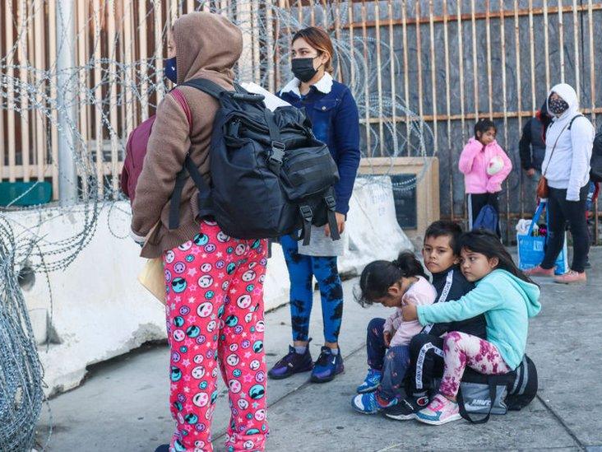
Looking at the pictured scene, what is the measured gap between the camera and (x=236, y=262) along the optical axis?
312cm

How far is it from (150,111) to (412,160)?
10.1ft

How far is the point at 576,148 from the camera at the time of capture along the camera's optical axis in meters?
7.00

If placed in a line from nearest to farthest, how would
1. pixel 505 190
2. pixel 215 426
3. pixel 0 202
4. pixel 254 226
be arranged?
pixel 254 226, pixel 215 426, pixel 0 202, pixel 505 190

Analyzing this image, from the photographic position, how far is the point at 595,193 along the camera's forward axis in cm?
822

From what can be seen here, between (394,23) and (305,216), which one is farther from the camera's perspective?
(394,23)

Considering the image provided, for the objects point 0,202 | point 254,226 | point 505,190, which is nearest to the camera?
point 254,226

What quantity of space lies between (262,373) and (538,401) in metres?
1.43

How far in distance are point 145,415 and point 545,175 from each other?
15.2ft

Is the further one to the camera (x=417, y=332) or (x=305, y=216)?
(x=417, y=332)

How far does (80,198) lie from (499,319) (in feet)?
10.1

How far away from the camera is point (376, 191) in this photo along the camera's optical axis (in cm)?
907

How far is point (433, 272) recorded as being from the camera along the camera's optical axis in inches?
155

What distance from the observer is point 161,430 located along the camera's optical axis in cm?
371

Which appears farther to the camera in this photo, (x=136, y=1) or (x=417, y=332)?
(x=136, y=1)

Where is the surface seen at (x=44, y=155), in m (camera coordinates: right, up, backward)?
(-2.27, 0.63, -7.56)

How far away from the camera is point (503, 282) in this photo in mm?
3786

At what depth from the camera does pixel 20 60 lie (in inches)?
276

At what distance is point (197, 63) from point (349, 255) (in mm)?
5041

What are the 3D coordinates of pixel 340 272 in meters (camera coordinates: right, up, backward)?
(0.36, -0.41, -7.68)

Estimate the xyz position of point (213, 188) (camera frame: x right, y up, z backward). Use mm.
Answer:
(-300, 127, -2930)

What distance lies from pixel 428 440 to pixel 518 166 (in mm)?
7011

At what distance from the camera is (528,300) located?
12.7 ft
